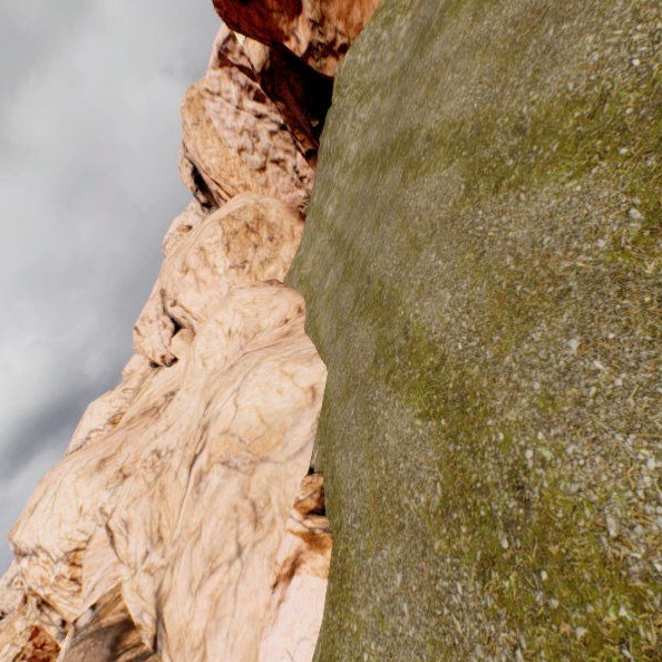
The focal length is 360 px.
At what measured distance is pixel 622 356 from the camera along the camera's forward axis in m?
2.63

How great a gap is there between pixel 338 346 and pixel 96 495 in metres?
21.0

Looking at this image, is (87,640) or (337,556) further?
(87,640)

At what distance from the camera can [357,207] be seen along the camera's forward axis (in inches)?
537

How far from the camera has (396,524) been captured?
432 centimetres

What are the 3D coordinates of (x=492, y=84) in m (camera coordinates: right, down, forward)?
(2.58, -3.95, 5.81)

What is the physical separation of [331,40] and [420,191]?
18522 millimetres

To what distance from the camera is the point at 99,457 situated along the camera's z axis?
2372cm

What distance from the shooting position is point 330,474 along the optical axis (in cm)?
691

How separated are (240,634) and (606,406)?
26.3ft

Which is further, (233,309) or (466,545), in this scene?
(233,309)

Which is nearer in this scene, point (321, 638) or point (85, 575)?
point (321, 638)

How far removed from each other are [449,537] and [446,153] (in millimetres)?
6110

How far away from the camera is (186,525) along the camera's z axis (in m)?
9.82

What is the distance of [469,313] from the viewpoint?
4381mm

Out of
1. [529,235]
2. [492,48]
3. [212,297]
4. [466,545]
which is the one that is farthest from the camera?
[212,297]

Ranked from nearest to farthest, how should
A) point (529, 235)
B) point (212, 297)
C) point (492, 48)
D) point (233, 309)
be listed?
point (529, 235) → point (492, 48) → point (233, 309) → point (212, 297)

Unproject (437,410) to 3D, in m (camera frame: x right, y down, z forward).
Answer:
(1.29, 0.97, 4.33)

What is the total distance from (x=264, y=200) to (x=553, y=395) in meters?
31.0

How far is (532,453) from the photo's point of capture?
3010 millimetres

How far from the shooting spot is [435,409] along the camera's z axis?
438cm

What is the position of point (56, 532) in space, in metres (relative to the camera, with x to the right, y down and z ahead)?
(-16.65, 12.20, 21.23)

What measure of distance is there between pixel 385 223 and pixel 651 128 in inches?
223
